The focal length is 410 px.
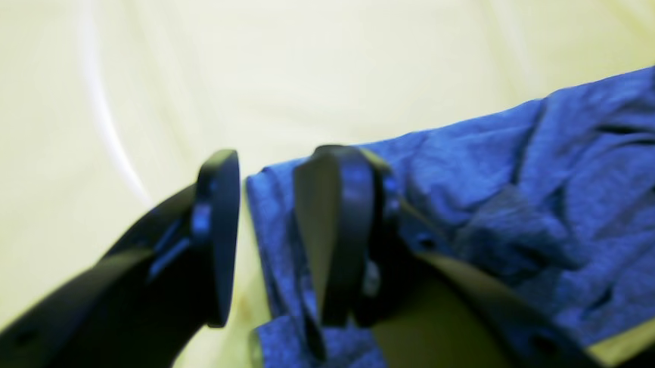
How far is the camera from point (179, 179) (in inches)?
8.21

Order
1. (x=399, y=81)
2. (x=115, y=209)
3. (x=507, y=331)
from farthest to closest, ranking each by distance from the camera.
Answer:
1. (x=399, y=81)
2. (x=115, y=209)
3. (x=507, y=331)

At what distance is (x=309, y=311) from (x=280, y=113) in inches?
4.47

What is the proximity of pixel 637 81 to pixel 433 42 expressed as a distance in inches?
8.76

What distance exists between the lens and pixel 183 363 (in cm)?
19.0

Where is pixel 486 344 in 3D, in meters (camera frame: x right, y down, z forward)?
(0.024, 0.024, 0.063)

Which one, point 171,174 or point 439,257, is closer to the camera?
point 439,257

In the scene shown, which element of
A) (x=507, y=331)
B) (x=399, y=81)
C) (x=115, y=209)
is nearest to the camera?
(x=507, y=331)

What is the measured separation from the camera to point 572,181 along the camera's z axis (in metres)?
0.326

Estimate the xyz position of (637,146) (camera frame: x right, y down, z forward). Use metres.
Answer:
(0.261, -0.031, 0.370)

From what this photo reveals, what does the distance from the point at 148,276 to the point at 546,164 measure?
0.316 meters

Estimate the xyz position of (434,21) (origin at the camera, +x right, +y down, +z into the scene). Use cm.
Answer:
(7.6, -11.7, 31.0)

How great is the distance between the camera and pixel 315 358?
204mm

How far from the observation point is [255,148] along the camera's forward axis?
230mm

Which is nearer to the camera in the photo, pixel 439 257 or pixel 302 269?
pixel 439 257

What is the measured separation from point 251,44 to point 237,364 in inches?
7.02

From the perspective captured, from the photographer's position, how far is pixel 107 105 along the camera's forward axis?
20.1cm

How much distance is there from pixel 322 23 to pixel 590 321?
0.281 metres

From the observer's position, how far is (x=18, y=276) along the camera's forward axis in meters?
0.170

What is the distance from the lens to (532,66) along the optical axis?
13.57 inches

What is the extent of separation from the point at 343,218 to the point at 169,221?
0.038 m

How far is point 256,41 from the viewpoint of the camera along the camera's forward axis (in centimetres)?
24.5

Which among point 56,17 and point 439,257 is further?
point 56,17
